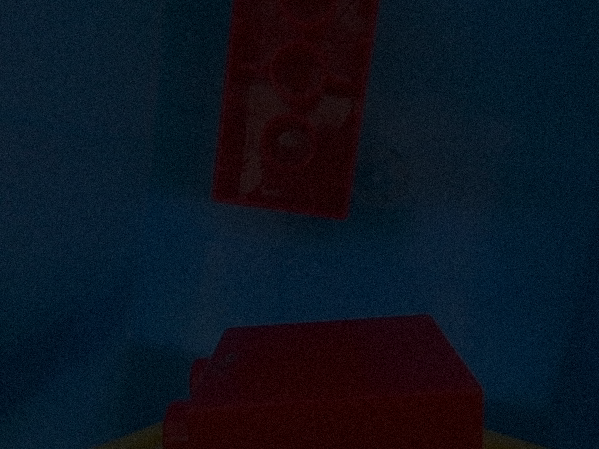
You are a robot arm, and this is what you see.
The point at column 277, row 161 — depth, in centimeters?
12
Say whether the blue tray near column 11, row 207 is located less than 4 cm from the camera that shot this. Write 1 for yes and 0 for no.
0
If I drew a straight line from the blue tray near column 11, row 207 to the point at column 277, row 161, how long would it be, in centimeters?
5
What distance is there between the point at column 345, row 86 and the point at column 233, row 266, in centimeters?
6
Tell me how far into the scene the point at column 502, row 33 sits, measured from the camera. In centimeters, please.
13
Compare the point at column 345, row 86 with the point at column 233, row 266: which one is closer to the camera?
point at column 345, row 86
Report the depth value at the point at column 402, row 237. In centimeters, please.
14
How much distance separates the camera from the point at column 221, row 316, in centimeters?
15
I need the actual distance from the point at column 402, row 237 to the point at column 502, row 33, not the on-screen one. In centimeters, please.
6
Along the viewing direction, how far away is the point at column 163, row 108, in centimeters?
14
